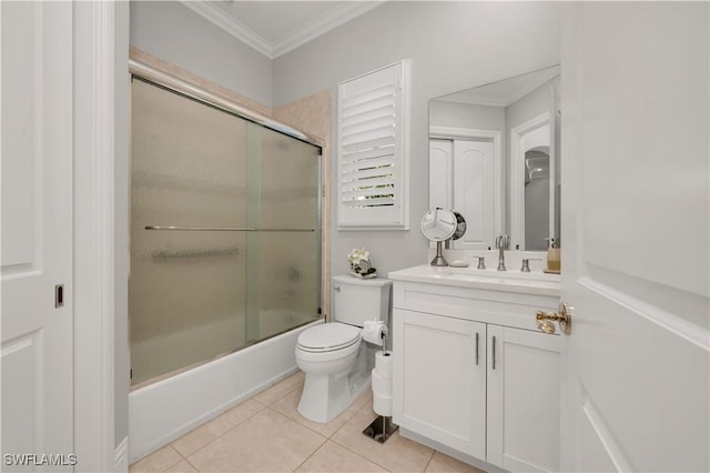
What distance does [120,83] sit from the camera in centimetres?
119

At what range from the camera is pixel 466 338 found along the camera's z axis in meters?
1.28

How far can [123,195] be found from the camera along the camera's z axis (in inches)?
47.9

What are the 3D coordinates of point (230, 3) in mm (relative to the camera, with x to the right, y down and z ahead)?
(-960, -1788, 2234)

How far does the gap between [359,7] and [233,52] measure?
114 centimetres

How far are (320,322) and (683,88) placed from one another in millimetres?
2424

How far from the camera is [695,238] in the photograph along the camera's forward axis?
241 mm

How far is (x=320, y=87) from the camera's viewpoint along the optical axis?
2506 mm

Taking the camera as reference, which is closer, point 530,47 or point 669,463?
point 669,463

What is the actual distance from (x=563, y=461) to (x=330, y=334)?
4.34ft

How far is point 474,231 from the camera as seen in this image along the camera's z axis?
184cm

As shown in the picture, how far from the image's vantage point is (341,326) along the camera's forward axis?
6.37 feet

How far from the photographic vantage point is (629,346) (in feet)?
1.12

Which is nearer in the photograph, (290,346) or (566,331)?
(566,331)

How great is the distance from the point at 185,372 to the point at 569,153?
1904mm

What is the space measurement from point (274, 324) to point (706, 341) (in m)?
2.19

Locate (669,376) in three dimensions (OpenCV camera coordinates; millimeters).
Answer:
(289, 129, 267)

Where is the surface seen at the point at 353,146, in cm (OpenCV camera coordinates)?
(-1, -71, 229)

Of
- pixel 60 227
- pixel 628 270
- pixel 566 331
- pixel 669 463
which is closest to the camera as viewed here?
pixel 669 463

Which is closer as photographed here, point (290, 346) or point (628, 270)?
point (628, 270)

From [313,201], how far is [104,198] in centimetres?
150

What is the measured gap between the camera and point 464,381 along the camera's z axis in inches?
50.4

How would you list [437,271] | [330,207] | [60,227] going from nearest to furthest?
[60,227] → [437,271] → [330,207]
